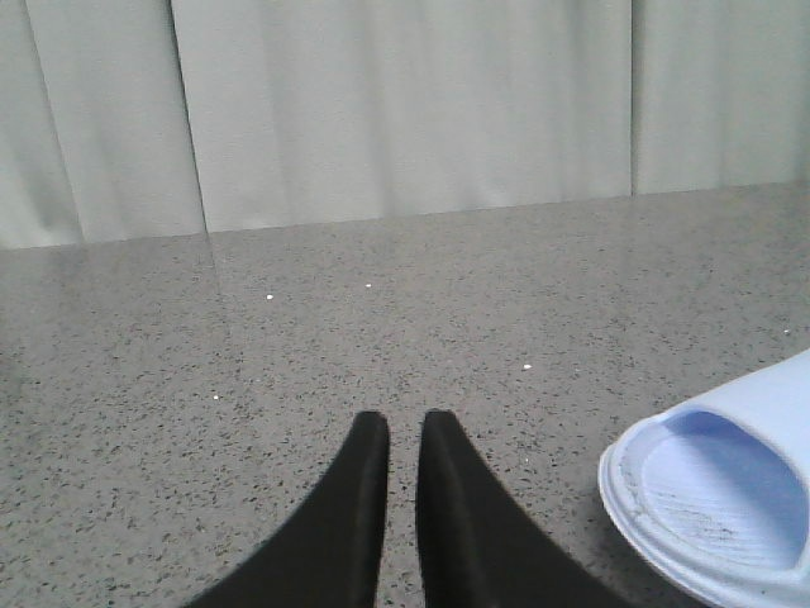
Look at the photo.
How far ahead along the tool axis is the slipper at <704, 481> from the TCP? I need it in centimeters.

Something like 7.9 cm.

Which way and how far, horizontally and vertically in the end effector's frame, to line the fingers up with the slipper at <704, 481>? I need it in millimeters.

You'd move 104 mm to the right and 69 mm down.

